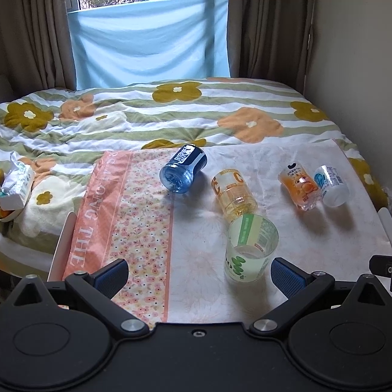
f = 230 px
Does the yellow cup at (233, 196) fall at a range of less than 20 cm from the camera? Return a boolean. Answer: false
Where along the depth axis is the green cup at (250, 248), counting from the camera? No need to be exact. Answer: 25 cm
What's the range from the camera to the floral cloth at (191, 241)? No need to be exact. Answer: 37 cm
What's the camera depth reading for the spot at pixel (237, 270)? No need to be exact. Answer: 28 cm
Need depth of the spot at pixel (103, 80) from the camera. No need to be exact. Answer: 142 cm
